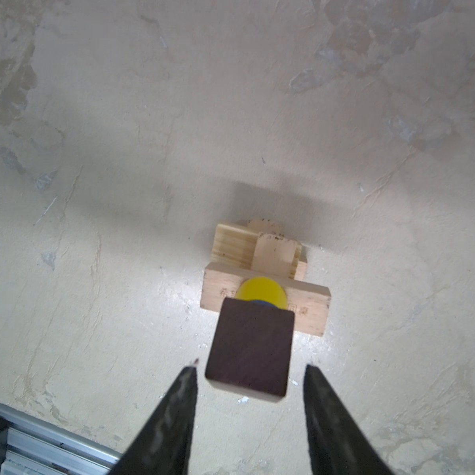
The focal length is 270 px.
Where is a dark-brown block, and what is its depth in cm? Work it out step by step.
Location: (251, 348)
Endpoints: (214, 337), (290, 355)
Apparent span = sqrt((290 - 214)^2 + (355 - 337)^2) = 78 px
True span: about 2.8 cm
Depth = focal length * true span / apparent span = 270 * 2.8 / 78 = 9.7 cm
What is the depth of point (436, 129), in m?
0.193
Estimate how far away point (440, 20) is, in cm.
18.2
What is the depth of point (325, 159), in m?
0.207
